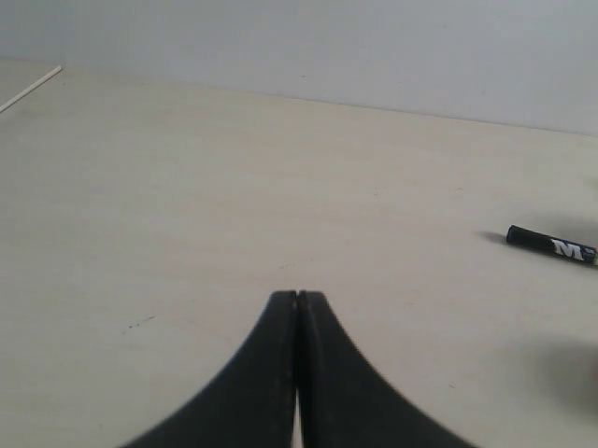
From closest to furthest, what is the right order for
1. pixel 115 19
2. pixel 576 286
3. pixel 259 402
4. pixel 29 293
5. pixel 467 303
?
pixel 259 402 → pixel 29 293 → pixel 467 303 → pixel 576 286 → pixel 115 19

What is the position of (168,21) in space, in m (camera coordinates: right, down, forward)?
(-0.170, -0.241, 0.614)

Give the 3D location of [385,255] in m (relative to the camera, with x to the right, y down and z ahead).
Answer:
(0.078, 0.046, 0.406)

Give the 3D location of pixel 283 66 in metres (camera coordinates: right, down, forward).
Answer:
(-0.019, -0.190, 0.641)

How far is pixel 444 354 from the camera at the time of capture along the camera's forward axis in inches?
12.88

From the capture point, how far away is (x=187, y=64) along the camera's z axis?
0.649 metres

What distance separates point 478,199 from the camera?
19.56 inches

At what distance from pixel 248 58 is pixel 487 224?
382 millimetres

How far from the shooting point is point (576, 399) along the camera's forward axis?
30.8 centimetres

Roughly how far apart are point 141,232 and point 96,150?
0.494 ft

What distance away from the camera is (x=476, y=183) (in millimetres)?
524

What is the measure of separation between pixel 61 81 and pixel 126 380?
48.3cm

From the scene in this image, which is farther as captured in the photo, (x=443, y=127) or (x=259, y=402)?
(x=443, y=127)

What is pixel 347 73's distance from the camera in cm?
64.1

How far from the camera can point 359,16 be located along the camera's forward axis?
0.595m

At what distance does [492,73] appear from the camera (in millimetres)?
628

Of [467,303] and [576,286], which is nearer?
[467,303]

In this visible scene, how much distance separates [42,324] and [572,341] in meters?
0.381

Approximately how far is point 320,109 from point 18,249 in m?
0.411

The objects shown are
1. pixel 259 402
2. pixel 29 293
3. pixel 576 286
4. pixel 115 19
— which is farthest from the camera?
pixel 115 19

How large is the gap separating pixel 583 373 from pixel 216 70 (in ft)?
1.796

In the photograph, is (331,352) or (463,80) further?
(463,80)

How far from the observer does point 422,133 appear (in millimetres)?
616
